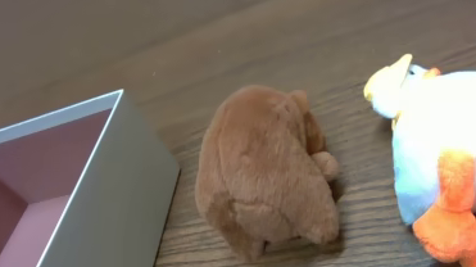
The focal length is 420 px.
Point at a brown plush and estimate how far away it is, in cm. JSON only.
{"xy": [267, 170], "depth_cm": 23.3}
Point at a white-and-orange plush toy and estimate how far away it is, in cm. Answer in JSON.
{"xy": [463, 154], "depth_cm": 20.2}
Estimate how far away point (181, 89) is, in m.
0.487
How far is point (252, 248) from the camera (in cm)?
27.5
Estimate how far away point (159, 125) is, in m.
0.452
